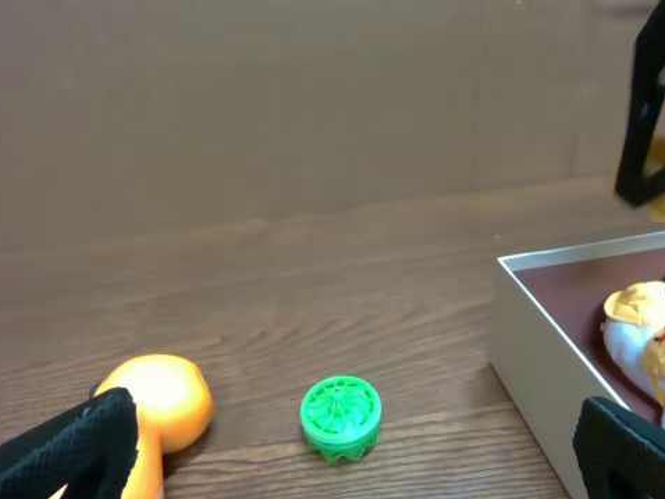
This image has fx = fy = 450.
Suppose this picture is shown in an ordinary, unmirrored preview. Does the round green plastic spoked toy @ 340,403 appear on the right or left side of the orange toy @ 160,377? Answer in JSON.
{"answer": "right"}
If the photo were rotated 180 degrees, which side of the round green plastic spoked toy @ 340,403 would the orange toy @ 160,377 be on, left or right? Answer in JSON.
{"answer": "right"}
